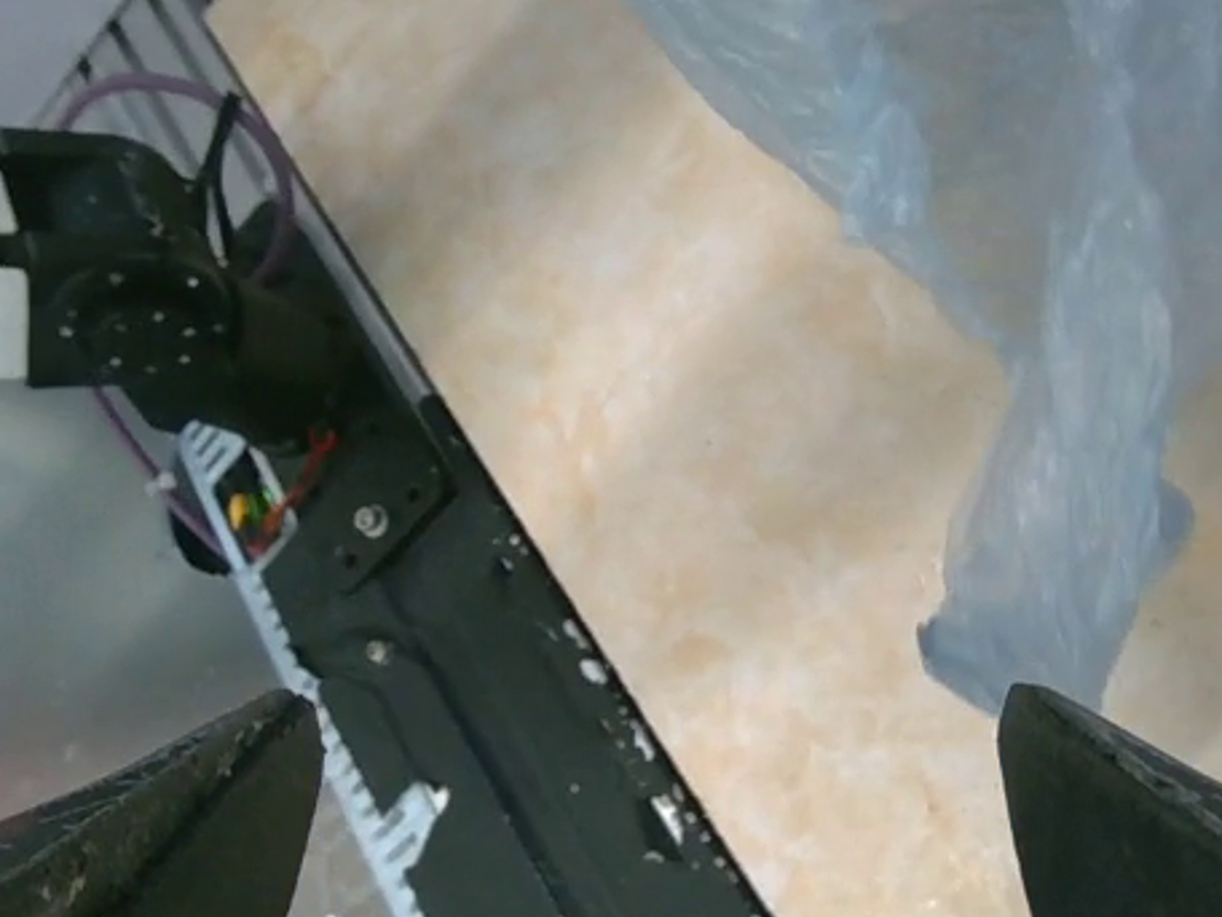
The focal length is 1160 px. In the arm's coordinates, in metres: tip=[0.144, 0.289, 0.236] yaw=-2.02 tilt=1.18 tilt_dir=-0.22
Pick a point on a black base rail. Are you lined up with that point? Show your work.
Black base rail: pixel (475, 671)
Going straight down, the gripper lands at: (1035, 779)
Gap right in the image ≈ -0.208 m
Gap up in the image ≈ 0.045 m
Image right, in the arm's axes = (cos(yaw), sin(yaw)) = (cos(-2.02), sin(-2.02)) = (-0.434, -0.901)
Image up, in the arm's axes = (-sin(yaw), cos(yaw)) = (0.901, -0.434)
Move = gap right · image right + gap up · image up = -0.208 · (-0.434, -0.901) + 0.045 · (0.901, -0.434) = (0.131, 0.168) m
Goal = tip + move = (0.144, 0.289) + (0.131, 0.168) = (0.275, 0.457) m
Distance to move = √(0.131² + 0.168²) = 0.213 m
Lined up (within 0.02 m)? 0.213 ≥ 0.02, so no
